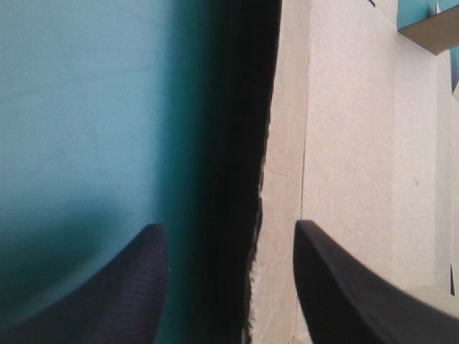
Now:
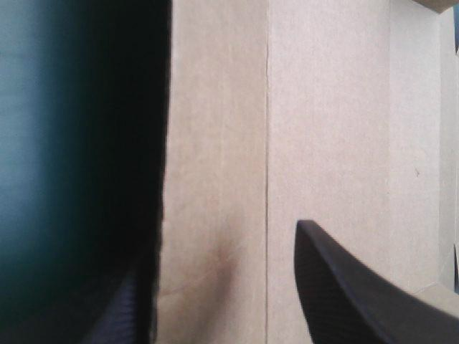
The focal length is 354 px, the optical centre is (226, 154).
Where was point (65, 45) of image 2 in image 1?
[208, 40]
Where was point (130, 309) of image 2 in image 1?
on the gripper
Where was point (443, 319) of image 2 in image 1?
on the gripper
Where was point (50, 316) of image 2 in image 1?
on the gripper
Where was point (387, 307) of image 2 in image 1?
on the gripper
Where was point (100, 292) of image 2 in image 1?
on the gripper
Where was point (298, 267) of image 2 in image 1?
on the gripper
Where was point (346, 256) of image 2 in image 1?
on the gripper
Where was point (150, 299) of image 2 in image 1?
on the gripper
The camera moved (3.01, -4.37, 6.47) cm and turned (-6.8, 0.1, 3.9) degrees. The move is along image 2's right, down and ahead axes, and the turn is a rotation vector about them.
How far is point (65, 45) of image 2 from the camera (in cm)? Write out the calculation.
Same point in image 1: (208, 40)
Lens distortion: small
Without the rotation = (208, 40) rotated by (6.8, -0.1, -3.9) degrees = (197, -7)
Disparity in x = 197 - 65 = 132 px
Pixels from centre = 197 - 226 = -29 px
Depth = (focal length * move right - pixels from centre * move ahead) / disparity = (354 * 3.01 - (-29) * 6.47) / 132 = (1065.54 - (-187.63)) / 132 = 1253.17 / 132 = 9.5 cm
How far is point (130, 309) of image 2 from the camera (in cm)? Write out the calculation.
Same point in image 1: it moves with the camera, so can't triangulate
Estimated depth ~ 8.3 cm
